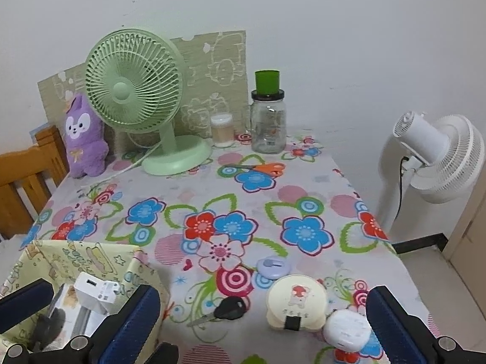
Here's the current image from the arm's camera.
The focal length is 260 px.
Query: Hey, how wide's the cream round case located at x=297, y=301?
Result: around 0.074 metres
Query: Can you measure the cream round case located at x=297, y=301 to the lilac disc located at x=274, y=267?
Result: around 0.058 metres
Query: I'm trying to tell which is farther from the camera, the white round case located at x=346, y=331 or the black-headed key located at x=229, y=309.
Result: the black-headed key
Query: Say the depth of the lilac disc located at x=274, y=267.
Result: around 0.337 metres
